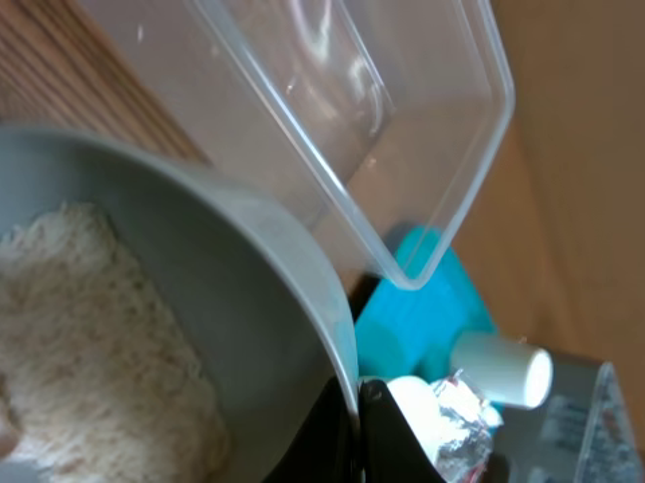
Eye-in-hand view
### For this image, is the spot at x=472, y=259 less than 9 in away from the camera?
no

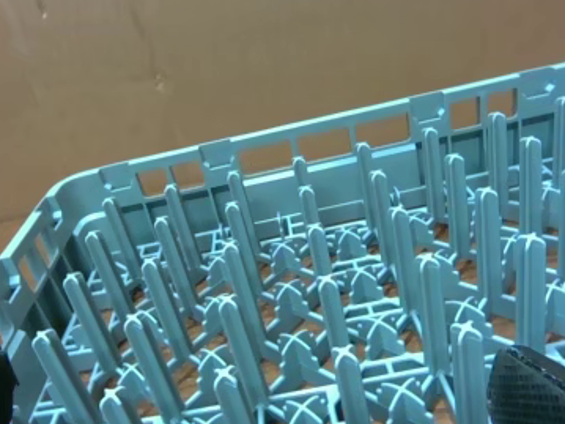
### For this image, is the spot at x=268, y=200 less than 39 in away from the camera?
yes

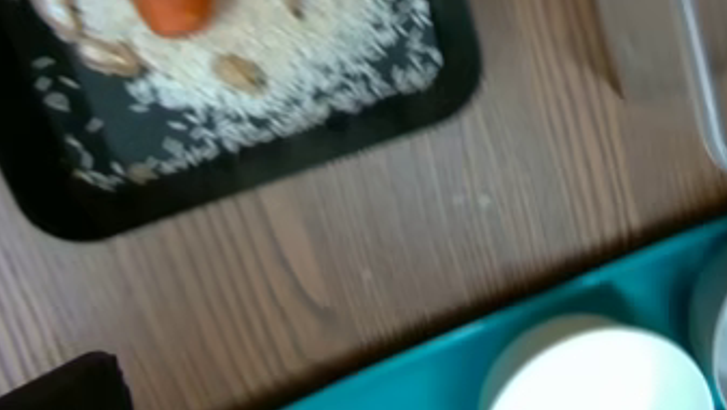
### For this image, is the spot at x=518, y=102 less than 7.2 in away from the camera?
no

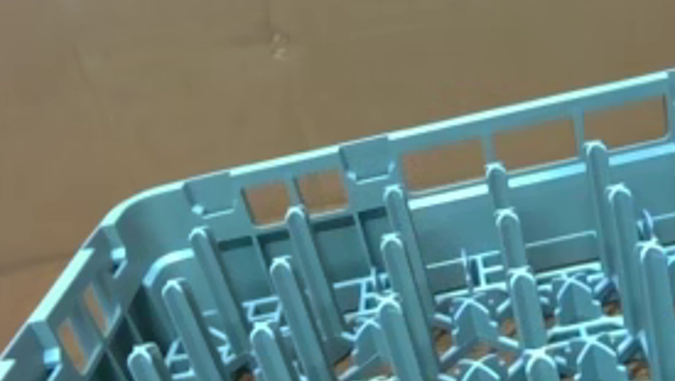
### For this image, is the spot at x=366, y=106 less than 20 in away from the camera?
no

